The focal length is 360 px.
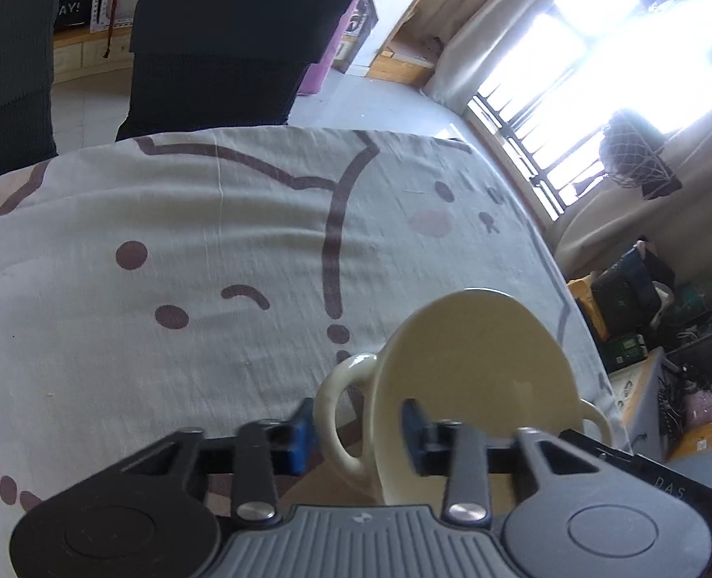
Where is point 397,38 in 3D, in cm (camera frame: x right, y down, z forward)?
(27.2, -175.1, 203.7)

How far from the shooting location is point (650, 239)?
1448 mm

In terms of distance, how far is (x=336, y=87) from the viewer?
1783 millimetres

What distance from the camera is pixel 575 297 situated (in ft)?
4.981

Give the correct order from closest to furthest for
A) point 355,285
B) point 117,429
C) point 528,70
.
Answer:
point 117,429 → point 355,285 → point 528,70

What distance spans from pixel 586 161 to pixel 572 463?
243.6 centimetres

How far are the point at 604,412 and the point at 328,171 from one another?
0.380 metres

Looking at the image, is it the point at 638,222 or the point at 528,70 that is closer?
the point at 638,222

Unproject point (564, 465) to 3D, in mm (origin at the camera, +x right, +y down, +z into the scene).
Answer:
(52, 43, 70)

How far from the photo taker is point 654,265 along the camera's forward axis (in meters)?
1.245

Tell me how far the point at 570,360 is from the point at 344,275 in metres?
0.258

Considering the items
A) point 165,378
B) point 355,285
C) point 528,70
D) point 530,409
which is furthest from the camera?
point 528,70

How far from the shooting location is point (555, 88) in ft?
6.114

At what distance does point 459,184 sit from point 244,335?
27.5 cm

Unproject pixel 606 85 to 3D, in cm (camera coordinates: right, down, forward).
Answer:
(154.3, -133.3, 157.0)

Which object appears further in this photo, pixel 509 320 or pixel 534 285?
pixel 534 285

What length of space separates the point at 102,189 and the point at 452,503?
246 mm

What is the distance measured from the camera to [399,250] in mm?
273

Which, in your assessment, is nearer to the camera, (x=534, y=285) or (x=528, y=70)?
(x=534, y=285)

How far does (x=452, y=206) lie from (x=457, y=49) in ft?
7.571

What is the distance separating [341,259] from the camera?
0.799 feet

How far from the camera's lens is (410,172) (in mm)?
327

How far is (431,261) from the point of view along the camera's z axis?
28.3 cm
